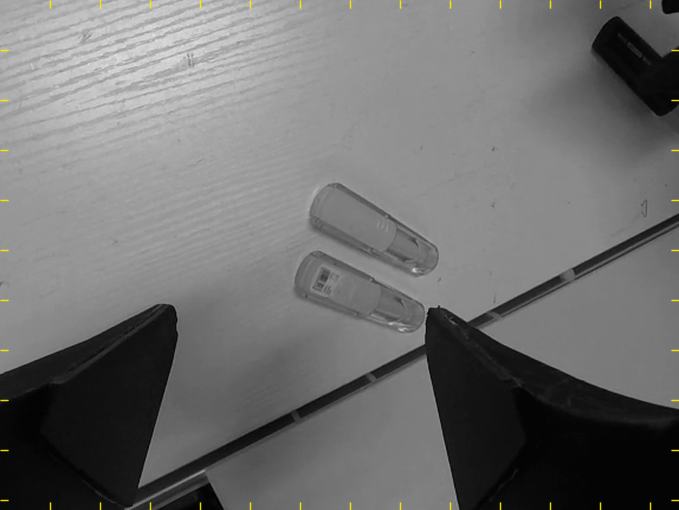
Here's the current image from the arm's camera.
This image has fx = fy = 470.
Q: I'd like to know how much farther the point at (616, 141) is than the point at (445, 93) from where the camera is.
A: It's 5.2 centimetres deeper.
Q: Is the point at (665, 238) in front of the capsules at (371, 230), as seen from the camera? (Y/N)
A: N
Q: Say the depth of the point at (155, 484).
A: About 25.7 centimetres from the camera.
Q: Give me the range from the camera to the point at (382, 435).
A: It's roughly 30.1 centimetres from the lens.
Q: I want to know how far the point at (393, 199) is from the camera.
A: Somewhere near 27.9 centimetres.
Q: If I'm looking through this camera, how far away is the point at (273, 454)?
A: The point at (273, 454) sits about 27.5 centimetres away.
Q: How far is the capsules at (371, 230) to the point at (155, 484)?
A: About 19.1 centimetres, straight-line.
